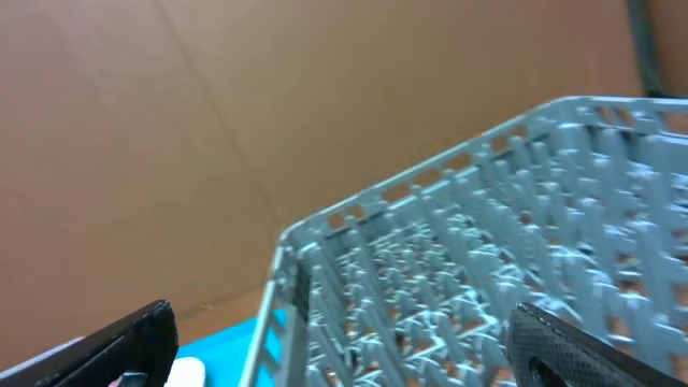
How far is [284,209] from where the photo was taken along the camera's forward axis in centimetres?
63.3

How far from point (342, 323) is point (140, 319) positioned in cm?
37.7

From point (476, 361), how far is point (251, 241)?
0.454m

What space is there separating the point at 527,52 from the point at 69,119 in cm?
76.3

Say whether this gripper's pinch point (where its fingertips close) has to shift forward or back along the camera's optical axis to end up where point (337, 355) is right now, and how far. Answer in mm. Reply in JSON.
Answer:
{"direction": "forward", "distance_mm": 234}

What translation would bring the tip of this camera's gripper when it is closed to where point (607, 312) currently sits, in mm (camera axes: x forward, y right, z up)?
(179, 212, -61)

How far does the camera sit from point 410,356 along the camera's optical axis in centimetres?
34.1

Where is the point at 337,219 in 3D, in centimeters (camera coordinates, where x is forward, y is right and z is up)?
(57.6, -0.7, -4.6)

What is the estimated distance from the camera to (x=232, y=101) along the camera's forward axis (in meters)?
0.574

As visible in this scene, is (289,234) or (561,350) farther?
(289,234)

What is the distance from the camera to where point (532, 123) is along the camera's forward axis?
1.750 ft

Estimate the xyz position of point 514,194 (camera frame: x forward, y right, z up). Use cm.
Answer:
(48.7, 24.3, -0.3)

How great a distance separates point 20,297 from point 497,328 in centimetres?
87.5

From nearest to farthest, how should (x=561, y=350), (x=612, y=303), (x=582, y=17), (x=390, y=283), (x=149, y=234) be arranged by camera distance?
(x=561, y=350) → (x=612, y=303) → (x=390, y=283) → (x=582, y=17) → (x=149, y=234)

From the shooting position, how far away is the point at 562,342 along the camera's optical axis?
0.072m

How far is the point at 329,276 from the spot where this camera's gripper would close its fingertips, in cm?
41.2

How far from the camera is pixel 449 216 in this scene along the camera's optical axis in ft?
1.748

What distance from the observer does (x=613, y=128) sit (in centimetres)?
43.9

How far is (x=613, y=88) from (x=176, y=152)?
0.741 meters

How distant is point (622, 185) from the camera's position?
0.409 metres

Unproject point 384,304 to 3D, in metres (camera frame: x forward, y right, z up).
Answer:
(0.426, 0.053, -0.138)

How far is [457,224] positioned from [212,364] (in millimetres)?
409

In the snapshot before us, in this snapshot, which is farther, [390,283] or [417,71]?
[417,71]

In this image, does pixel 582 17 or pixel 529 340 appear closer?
pixel 529 340

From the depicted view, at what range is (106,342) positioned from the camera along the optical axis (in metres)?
0.069

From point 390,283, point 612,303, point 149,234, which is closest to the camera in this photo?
point 612,303

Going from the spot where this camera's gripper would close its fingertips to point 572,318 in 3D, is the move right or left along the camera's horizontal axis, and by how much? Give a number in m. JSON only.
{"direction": "right", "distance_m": 0.200}
